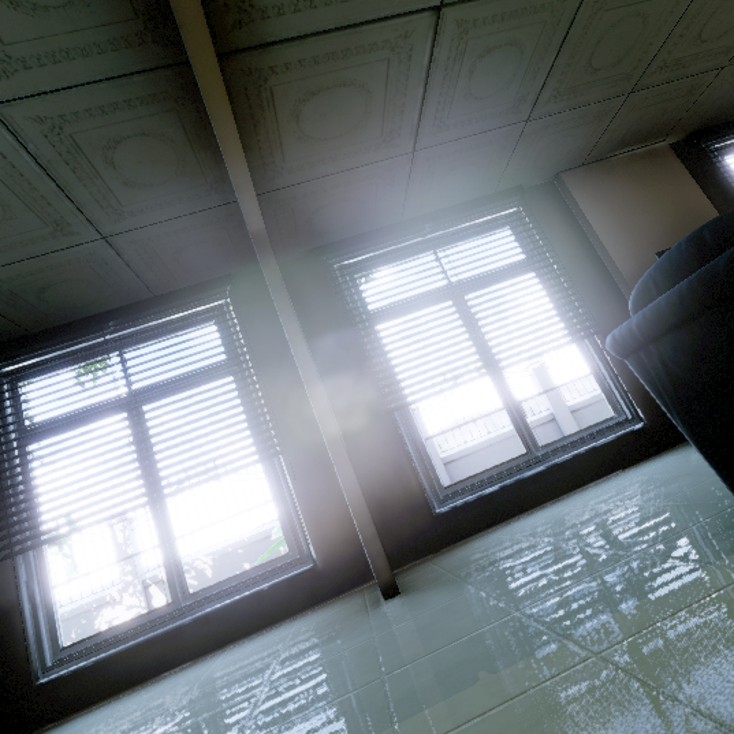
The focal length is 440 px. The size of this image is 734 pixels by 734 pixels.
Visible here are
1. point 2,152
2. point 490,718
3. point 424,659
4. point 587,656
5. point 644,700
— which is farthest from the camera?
point 2,152

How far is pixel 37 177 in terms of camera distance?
8.06 ft

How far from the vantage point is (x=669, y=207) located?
4333 millimetres

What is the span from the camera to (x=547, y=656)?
1.11 meters

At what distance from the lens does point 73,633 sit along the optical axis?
8.42 metres

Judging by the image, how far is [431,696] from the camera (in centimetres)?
115

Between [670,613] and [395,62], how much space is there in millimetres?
2941

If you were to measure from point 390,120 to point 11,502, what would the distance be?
3.90m

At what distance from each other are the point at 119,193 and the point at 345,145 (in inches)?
58.6

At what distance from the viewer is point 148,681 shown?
297 cm

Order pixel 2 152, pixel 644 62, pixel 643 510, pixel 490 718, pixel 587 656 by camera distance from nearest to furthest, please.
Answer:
pixel 490 718 < pixel 587 656 < pixel 643 510 < pixel 2 152 < pixel 644 62

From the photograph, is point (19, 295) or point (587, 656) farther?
point (19, 295)

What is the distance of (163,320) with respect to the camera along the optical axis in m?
3.81

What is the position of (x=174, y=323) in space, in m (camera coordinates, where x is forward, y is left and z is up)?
(3.83, 1.67, 0.38)

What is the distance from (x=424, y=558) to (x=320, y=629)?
1.11 metres

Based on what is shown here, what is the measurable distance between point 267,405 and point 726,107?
548 cm

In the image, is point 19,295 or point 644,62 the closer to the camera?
point 19,295

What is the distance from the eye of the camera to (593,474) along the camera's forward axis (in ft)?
11.6

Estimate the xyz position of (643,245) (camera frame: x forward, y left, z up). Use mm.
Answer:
(4174, -2649, 1163)

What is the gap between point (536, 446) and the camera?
3.64 metres

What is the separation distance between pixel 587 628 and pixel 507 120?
3.53 metres

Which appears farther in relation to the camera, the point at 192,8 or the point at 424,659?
the point at 192,8

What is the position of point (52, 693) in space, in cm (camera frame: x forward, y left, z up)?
(292, 210, -219)
